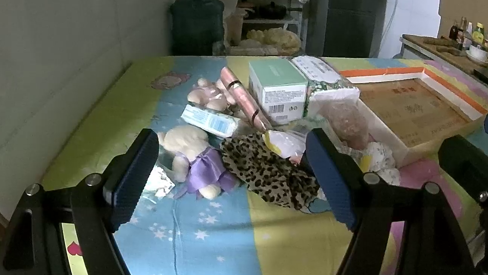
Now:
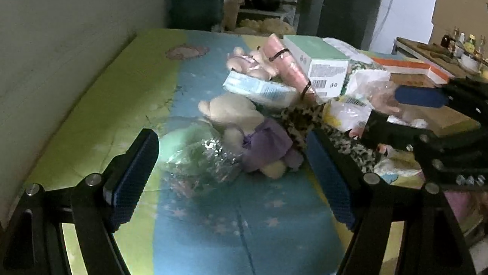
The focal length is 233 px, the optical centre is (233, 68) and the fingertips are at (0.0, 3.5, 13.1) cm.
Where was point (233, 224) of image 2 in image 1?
[170, 232]
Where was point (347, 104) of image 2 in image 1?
[287, 133]
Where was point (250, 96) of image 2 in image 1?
[202, 127]
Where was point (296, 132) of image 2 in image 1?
[230, 161]
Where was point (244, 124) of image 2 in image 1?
[189, 153]
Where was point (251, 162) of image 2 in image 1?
[192, 185]
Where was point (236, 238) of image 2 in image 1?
[169, 243]
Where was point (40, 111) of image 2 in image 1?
[42, 143]
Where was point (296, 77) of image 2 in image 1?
[245, 106]
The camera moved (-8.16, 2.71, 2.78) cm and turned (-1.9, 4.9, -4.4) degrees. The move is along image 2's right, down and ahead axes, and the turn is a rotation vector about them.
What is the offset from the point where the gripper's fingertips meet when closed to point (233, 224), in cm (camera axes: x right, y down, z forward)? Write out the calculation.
In image 1: (170, 232)
Lens distortion: too large to triangulate
Depth ≈ 13.7 cm
Right of the camera ≈ 0.0 cm
Down from the camera ≈ 10.9 cm
Offset = (right, down, depth) − fingertips = (0.0, 10.9, 13.7) − (0.0, 3.5, 13.1) = (0.0, 7.4, 0.6) cm
Between the fingers? no
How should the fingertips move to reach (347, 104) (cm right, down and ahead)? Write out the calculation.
In image 1: (287, 133)
Lens distortion: too large to triangulate
Depth ≈ 20.6 cm
Right of the camera ≈ 11.0 cm
Down from the camera ≈ 3.4 cm
Offset = (right, down, depth) − fingertips = (11.0, 3.4, 20.6) − (0.0, 3.5, 13.1) = (11.0, -0.1, 7.5) cm
Between the fingers? no
